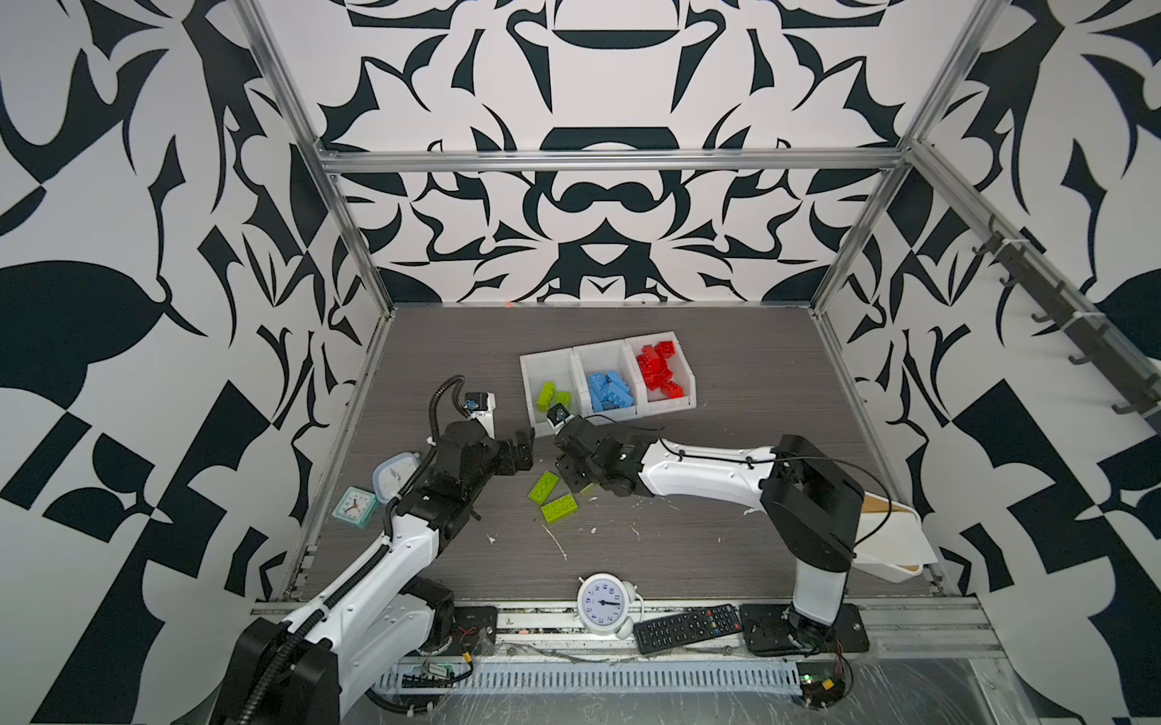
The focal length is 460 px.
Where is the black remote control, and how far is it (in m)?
(719, 620), 0.757 m
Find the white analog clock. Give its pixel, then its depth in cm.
(605, 602), 76.2 cm
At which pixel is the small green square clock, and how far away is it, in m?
(358, 503), 0.874 m
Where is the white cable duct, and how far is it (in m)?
(731, 676), 0.719 m
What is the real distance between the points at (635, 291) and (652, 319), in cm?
9.0
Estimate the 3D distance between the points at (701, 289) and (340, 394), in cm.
95.0
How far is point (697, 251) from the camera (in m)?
1.176
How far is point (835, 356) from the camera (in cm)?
120.1
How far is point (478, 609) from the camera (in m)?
0.769
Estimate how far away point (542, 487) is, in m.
0.911
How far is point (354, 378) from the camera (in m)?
1.157
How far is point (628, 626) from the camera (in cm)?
74.7
